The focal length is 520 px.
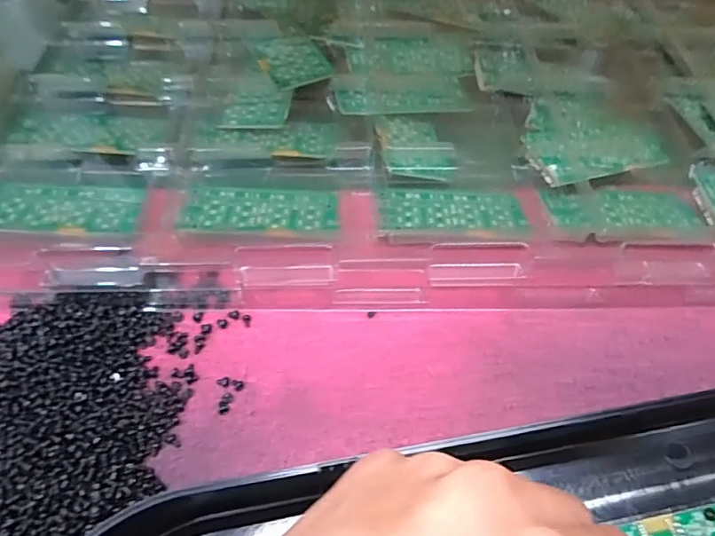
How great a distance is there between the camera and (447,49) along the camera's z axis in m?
0.413

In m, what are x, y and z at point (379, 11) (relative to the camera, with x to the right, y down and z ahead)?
(0.018, -0.212, 0.433)

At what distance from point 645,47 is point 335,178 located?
11.30 inches

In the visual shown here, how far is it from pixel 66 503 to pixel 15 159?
0.207m

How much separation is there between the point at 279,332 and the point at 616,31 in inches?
14.82

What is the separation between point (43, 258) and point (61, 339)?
1.64 inches

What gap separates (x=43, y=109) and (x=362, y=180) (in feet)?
0.743

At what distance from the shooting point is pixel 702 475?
243 mm

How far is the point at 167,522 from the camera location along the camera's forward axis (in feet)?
0.704

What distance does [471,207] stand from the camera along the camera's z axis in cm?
32.9

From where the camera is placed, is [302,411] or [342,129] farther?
[342,129]

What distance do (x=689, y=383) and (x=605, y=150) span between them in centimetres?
15.8

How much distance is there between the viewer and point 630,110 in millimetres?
383

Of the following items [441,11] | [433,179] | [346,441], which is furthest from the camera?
[441,11]

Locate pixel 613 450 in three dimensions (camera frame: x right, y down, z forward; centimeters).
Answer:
(12.1, 8.6, 24.7)

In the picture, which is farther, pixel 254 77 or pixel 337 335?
pixel 254 77

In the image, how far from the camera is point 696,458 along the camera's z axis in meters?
0.247

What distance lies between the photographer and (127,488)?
230mm

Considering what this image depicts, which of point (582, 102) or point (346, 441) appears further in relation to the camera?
point (582, 102)

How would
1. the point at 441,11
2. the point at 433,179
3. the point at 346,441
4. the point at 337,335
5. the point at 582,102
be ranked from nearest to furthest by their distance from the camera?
the point at 346,441
the point at 337,335
the point at 433,179
the point at 582,102
the point at 441,11

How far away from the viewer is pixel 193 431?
251mm

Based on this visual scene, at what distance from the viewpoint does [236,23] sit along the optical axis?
0.429 m

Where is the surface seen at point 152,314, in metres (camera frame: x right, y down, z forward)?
(-0.111, 0.025, 0.283)
